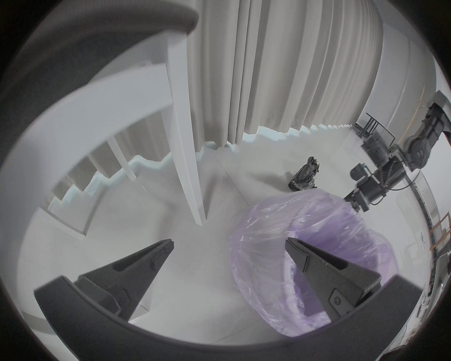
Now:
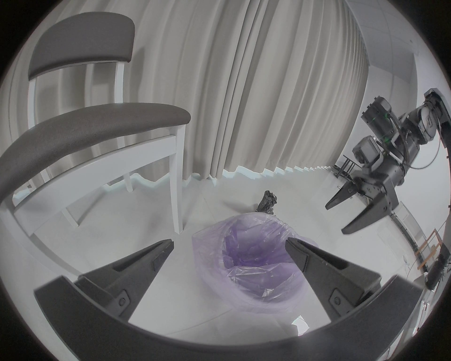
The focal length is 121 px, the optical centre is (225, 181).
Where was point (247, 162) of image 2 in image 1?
[269, 121]
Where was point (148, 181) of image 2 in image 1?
[153, 162]
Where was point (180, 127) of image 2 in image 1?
[177, 44]
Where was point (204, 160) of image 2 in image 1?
[218, 123]
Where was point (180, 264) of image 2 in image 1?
[210, 265]
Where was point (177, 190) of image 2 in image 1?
[191, 177]
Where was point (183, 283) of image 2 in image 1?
[217, 288]
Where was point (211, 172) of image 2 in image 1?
[229, 137]
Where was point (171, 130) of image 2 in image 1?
[155, 56]
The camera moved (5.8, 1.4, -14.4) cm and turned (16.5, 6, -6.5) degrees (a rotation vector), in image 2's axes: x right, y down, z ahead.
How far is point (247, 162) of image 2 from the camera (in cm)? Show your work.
In image 1: (269, 121)
Lens distortion: too large to triangulate
Depth ≈ 98.8 cm
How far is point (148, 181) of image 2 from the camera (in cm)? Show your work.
In image 1: (153, 162)
Lens distortion: too large to triangulate
Depth ≈ 65.7 cm
